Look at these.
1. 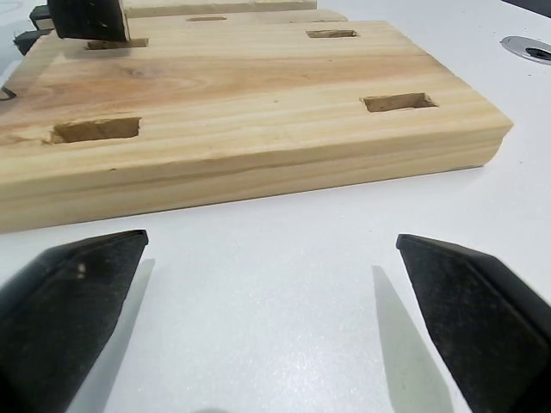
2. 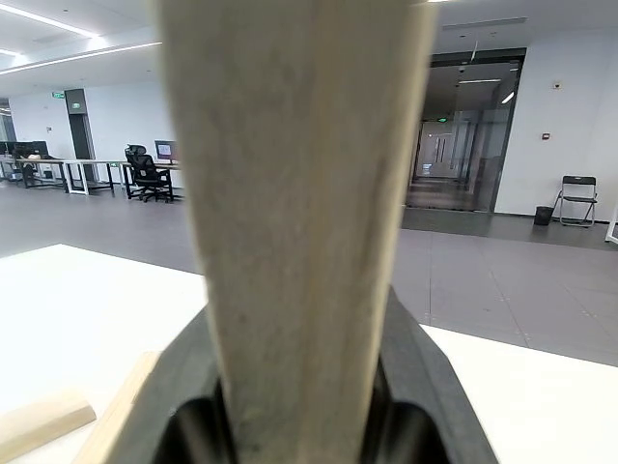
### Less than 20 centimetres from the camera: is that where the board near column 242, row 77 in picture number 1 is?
Yes

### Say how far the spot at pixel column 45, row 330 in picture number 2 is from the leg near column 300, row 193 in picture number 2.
Roughly 47.7 centimetres.

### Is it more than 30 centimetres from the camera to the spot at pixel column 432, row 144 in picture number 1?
No

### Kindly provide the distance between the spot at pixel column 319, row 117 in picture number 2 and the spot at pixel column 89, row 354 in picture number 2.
Just about 40.4 centimetres.

